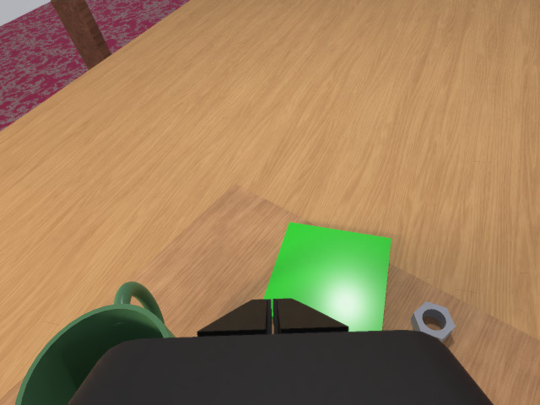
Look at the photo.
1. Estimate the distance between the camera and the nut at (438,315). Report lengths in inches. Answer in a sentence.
That's 10.5 inches.
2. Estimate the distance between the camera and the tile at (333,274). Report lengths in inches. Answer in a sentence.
That's 11.9 inches.
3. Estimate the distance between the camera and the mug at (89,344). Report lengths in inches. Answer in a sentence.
That's 8.1 inches.
